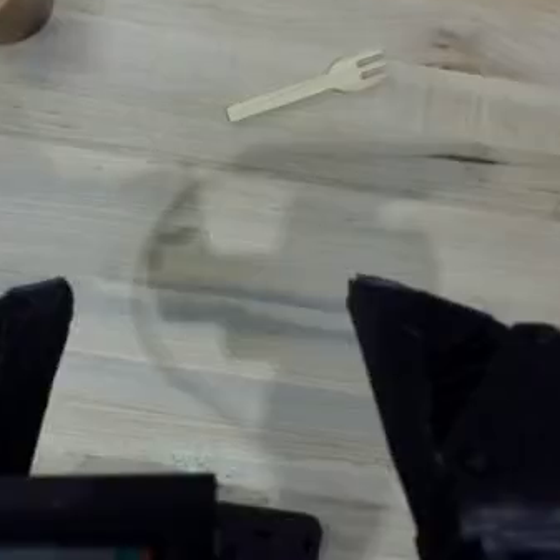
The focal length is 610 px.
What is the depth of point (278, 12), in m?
0.41
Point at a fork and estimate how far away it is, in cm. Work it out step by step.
Pixel: (308, 88)
Edges: (227, 116), (386, 63)
Span in the image = √((386 − 227)² + (116 − 63)²) = 168 px
True span ≈ 11.4 cm
Distance from the camera = focal length × true span ÷ span in the image = 610 × 11.4 ÷ 168 = 41.4 cm
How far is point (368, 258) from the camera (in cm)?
43.0
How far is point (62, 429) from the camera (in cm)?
44.8
